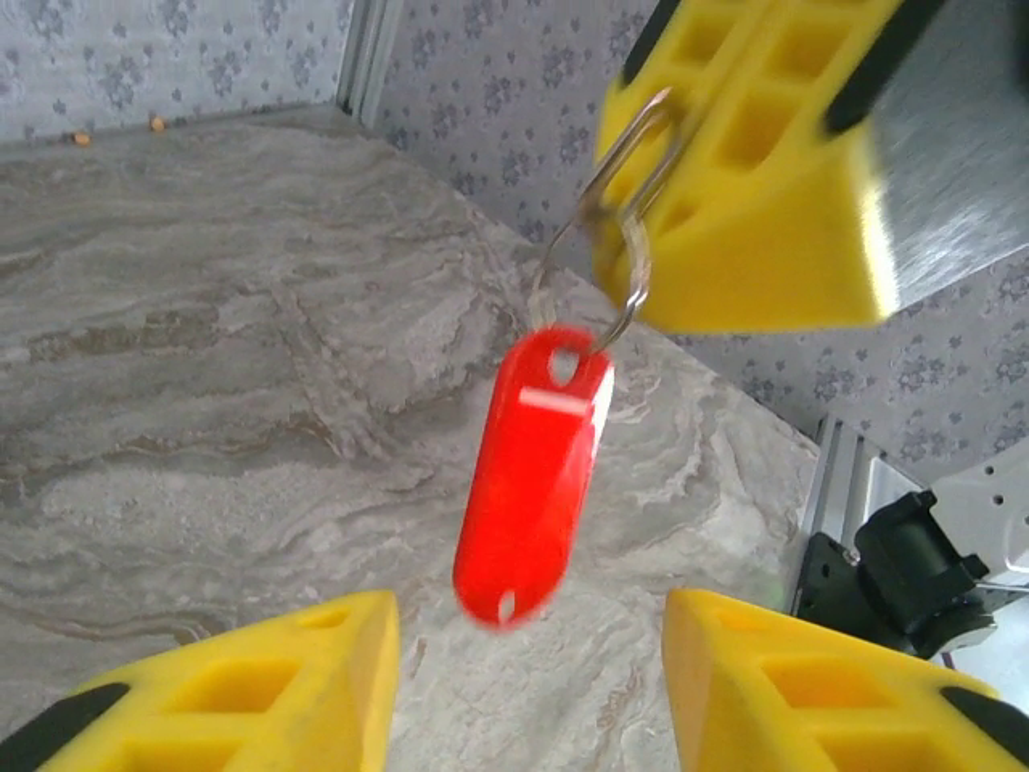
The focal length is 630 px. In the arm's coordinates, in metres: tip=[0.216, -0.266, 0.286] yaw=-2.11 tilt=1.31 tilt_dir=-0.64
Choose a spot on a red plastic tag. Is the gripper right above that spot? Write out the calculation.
Red plastic tag: at (544, 422)
Spot straight below the gripper: below the image
Offset right in the image ≈ -0.004 m
Offset up in the image ≈ 0.026 m
Image right, in the arm's axes = (cos(yaw), sin(yaw)) = (cos(-2.11), sin(-2.11)) = (-0.513, -0.858)
Image up, in the arm's axes = (-sin(yaw), cos(yaw)) = (0.858, -0.513)
Move = offset right · image right + offset up · image up = -0.004 · (-0.513, -0.858) + 0.026 · (0.858, -0.513) = (0.024, -0.010) m
Goal = tip + move = (0.216, -0.266) + (0.024, -0.010) = (0.240, -0.276) m
Distance to move = √(0.024² + (-0.010)²) = 0.026 m
Lined up (within 0.02 m)? 0.026 ≥ 0.02, so no
